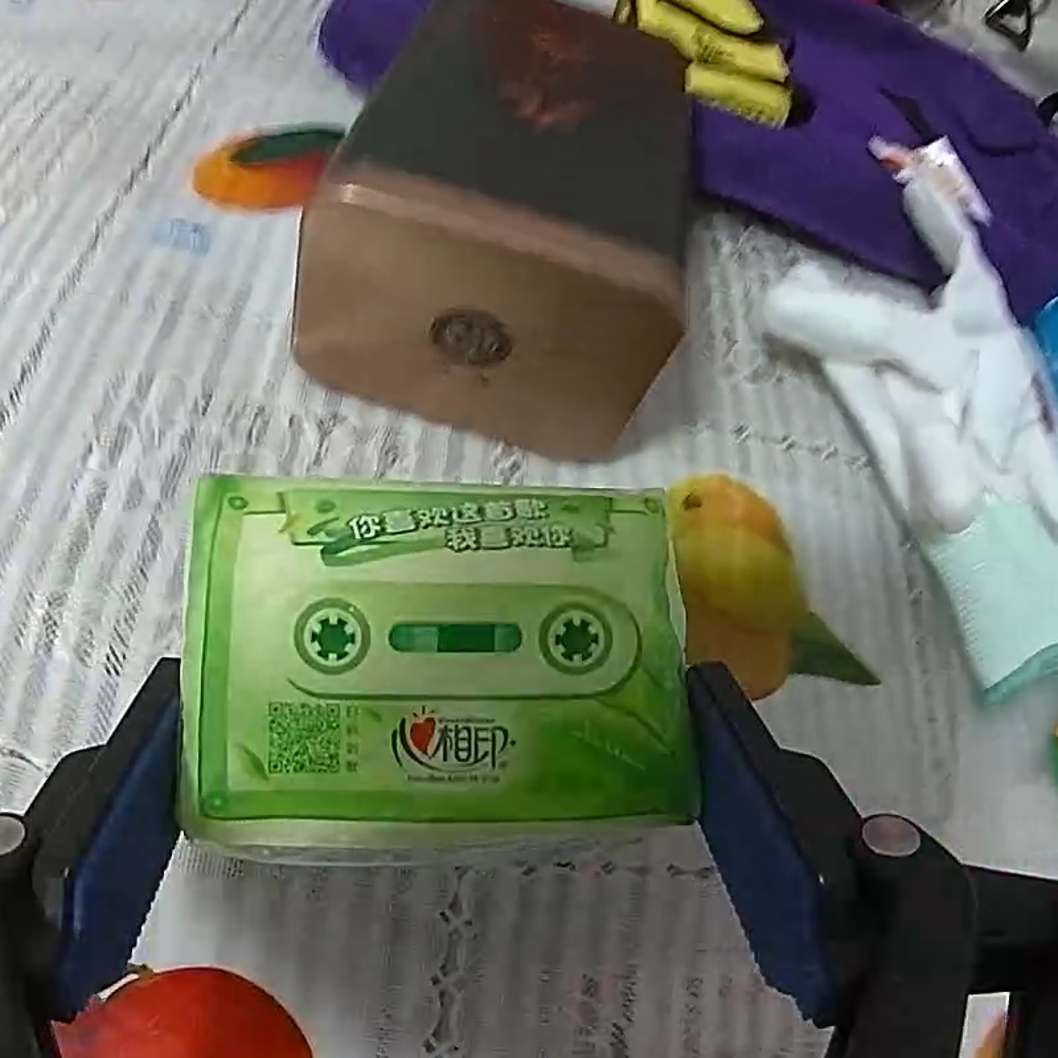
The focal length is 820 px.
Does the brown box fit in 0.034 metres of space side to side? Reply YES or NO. NO
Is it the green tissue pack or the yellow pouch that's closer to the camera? green tissue pack
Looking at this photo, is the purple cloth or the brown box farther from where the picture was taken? purple cloth
